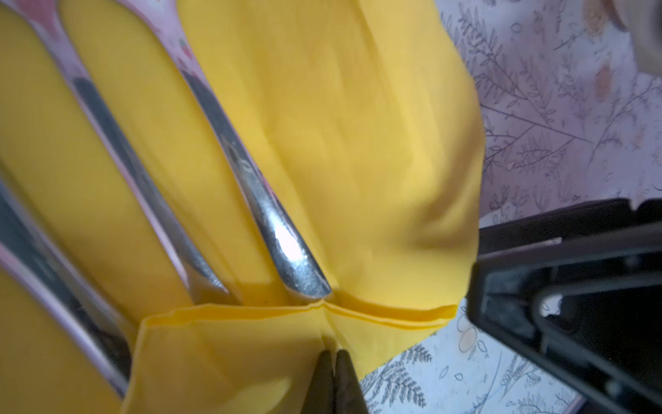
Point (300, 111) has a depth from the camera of 0.08 m.
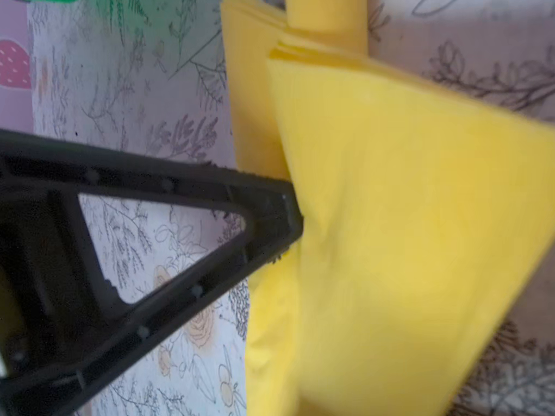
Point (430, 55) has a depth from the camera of 0.08 m.
